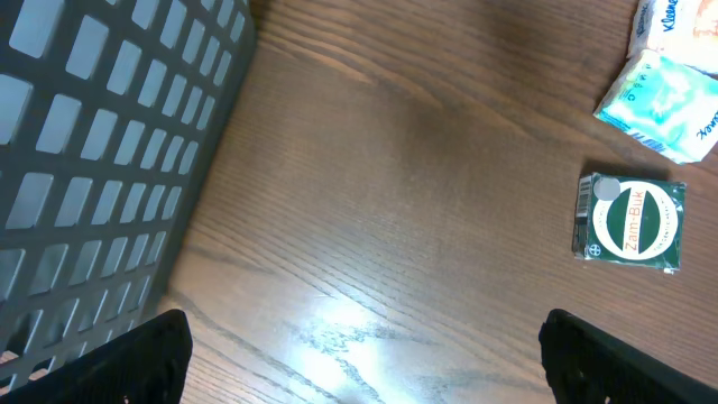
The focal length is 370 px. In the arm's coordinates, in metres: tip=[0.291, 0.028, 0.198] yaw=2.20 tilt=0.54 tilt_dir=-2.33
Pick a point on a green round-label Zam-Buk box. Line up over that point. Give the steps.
Green round-label Zam-Buk box: at (629, 208)
Where the gripper would land: (386, 263)
Gap right in the picture ≈ 0.174 m
Gap up in the picture ≈ 0.044 m
Picture right, in the arm's axes = (cos(yaw), sin(yaw)) = (cos(2.20), sin(2.20)) = (-0.589, 0.808)
Picture up, in the arm's axes = (-sin(yaw), cos(yaw)) = (-0.808, -0.589)
Move = gap right * picture right + gap up * picture up = 0.174 * (-0.589, 0.808) + 0.044 * (-0.808, -0.589) = (-0.138, 0.115) m
New position = tip + move = (0.291, 0.028) + (-0.138, 0.115) = (0.153, 0.143) m
Distance to move = sqrt((-0.138)^2 + 0.115^2) = 0.180 m
Lined up to begin with (within 0.02 m)? 0.180 >= 0.02, so no
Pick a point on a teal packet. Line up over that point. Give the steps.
Teal packet: at (659, 104)
Where the gripper would land: (386, 263)
Gap right in the picture ≈ 0.194 m
Gap up in the picture ≈ 0.117 m
Picture right, in the arm's axes = (cos(yaw), sin(yaw)) = (cos(2.20), sin(2.20)) = (-0.589, 0.808)
Picture up, in the arm's axes = (-sin(yaw), cos(yaw)) = (-0.808, -0.589)
Move = gap right * picture right + gap up * picture up = 0.194 * (-0.589, 0.808) + 0.117 * (-0.808, -0.589) = (-0.209, 0.088) m
New position = tip + move = (0.291, 0.028) + (-0.209, 0.088) = (0.082, 0.116) m
Distance to move = sqrt((-0.209)^2 + 0.088^2) = 0.227 m
Lined up to begin with (within 0.02 m)? 0.227 >= 0.02, so no
